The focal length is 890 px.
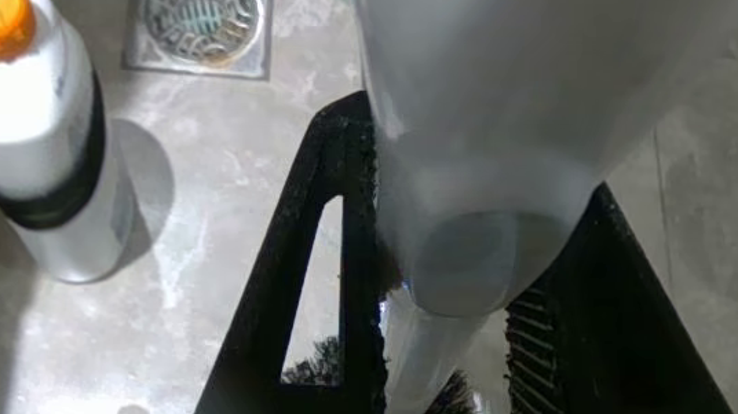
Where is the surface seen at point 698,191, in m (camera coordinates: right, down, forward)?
(0.235, -0.012, 0.636)

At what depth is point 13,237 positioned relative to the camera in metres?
0.567

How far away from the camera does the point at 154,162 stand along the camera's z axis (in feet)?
1.961

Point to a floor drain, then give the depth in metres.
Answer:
[200,8], 0.640 metres

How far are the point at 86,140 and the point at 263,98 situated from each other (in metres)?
0.233

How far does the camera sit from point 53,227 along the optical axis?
440 millimetres

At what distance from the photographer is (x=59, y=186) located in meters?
0.401

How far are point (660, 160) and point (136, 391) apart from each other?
39.3cm

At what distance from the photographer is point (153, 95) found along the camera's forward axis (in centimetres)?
61.3

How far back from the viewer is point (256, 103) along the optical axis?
2.046 feet

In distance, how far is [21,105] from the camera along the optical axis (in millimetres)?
347

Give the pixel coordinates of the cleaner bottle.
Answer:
(25,114)

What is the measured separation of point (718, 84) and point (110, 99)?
1.465 feet

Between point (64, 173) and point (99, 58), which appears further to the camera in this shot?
point (99, 58)

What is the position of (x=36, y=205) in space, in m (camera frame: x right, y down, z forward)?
(-0.154, -0.001, 0.408)

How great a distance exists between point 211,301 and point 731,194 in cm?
37.4

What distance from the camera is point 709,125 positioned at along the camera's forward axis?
0.656 m
